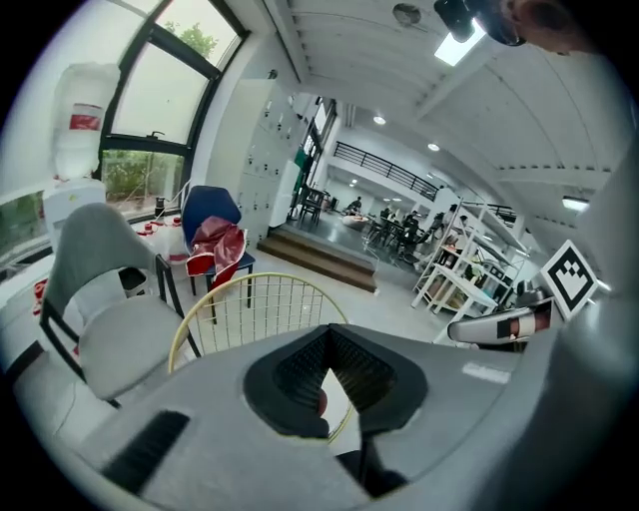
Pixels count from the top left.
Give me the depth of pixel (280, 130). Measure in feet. That's 4.2 ft.
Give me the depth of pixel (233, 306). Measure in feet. That's 3.4 ft.
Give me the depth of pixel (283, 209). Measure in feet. That's 7.4 ft.
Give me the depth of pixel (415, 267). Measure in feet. That's 9.3 ft.
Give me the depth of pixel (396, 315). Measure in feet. That's 5.5 ft.
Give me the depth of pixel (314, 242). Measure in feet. That's 8.1 ft.
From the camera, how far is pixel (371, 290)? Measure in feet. Roughly 6.6 ft from the viewpoint.
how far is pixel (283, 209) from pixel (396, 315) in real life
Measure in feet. Roughly 7.2 ft.
